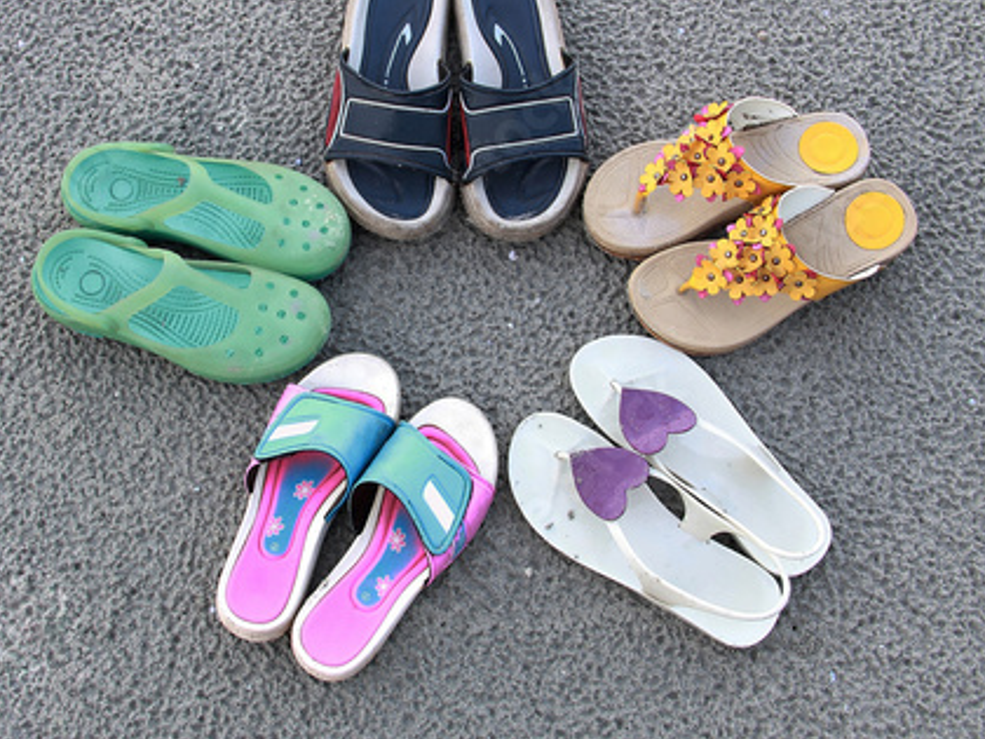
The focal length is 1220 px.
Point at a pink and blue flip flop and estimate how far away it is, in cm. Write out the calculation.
Position in the image: (399, 536)
Edge pixels: (315, 676), (477, 409)
Size in the image = sqrt((477 - 315)^2 + (676 - 409)^2) = 312 px
Physical size ≈ 24.8 cm
Distance = focal length * physical size / size in the image = 1220 * 24.8 / 312 = 97.0 cm
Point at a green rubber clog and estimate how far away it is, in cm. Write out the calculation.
Position in the image: (181, 306)
Edge pixels: (34, 268), (324, 341)
Size in the image = sqrt((324 - 34)^2 + (341 - 268)^2) = 299 px
Physical size ≈ 24.6 cm
Distance = focal length * physical size / size in the image = 1220 * 24.6 / 299 = 100.4 cm
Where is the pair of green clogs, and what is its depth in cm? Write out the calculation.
Position in the image: (195, 294)
Edge pixels: (50, 238), (329, 273)
Size in the image = sqrt((329 - 50)^2 + (273 - 238)^2) = 281 px
Physical size ≈ 23.3 cm
Distance = focal length * physical size / size in the image = 1220 * 23.3 / 281 = 101.2 cm
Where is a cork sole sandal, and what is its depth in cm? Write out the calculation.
Position in the image: (716, 172)
Edge pixels: (585, 219), (859, 125)
Size in the image = sqrt((859 - 585)^2 + (219 - 125)^2) = 290 px
Physical size ≈ 24.8 cm
Distance = focal length * physical size / size in the image = 1220 * 24.8 / 290 = 104.3 cm
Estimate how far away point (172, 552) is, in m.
1.01
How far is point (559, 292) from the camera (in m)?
1.06
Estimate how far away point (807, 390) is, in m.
1.04
